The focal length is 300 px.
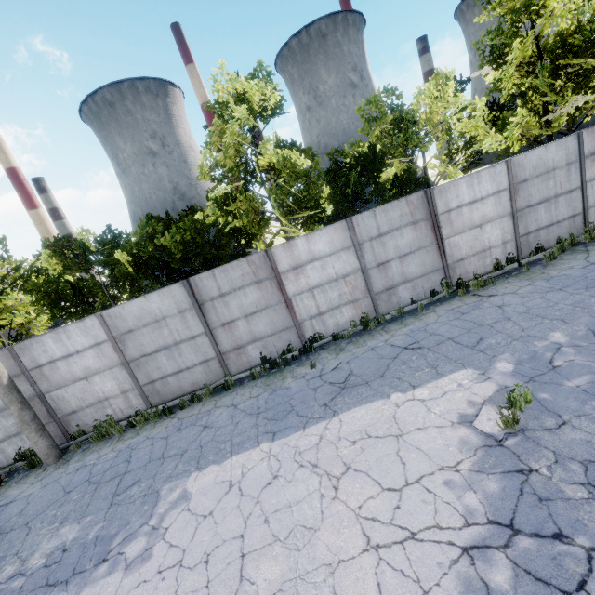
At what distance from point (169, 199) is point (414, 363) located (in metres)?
73.2

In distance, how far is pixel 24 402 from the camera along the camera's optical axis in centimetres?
885

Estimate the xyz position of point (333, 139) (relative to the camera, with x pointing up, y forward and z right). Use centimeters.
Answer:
(3923, 7406, 891)

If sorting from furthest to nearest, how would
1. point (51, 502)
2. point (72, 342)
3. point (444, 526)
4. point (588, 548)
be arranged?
point (72, 342), point (51, 502), point (444, 526), point (588, 548)

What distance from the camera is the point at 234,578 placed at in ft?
13.7

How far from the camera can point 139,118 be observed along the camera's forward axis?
6606 centimetres

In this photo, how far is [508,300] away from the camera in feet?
28.8

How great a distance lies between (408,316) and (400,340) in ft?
5.69

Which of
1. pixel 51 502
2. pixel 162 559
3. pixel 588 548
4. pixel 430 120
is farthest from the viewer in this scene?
pixel 430 120

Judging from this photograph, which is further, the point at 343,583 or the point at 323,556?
the point at 323,556

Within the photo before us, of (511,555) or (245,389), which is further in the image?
(245,389)

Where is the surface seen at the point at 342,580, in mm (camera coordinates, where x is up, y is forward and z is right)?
(-3520, 3699, 561)

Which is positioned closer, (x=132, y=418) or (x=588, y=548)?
(x=588, y=548)

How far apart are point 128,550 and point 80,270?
1171 centimetres

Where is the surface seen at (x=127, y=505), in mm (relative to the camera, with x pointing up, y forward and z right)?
(-4401, 6301, -3593)

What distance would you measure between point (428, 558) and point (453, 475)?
1.23m

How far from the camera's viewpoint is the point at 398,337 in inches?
356

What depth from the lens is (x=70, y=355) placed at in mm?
9633

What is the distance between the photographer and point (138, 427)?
9.42 meters

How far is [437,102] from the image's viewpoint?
51.8 feet

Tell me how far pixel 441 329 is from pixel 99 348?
10.7 metres

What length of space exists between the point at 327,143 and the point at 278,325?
250 feet

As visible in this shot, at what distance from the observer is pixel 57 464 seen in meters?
9.05
